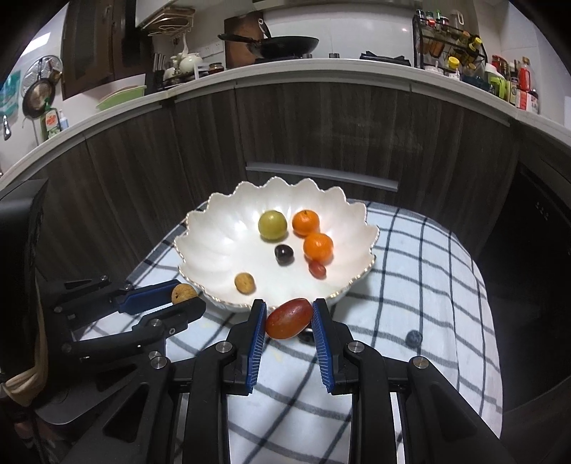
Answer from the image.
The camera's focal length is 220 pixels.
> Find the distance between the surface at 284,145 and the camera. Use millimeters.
Close to 728 mm.
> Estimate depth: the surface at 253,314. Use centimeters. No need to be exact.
That's 11 cm.
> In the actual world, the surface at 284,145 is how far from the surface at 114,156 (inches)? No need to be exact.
26 in or so.
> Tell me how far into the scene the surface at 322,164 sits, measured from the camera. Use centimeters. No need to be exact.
72 cm or so.
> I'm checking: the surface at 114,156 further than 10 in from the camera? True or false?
True
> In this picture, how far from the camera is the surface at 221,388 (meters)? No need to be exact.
It's about 0.06 m away.
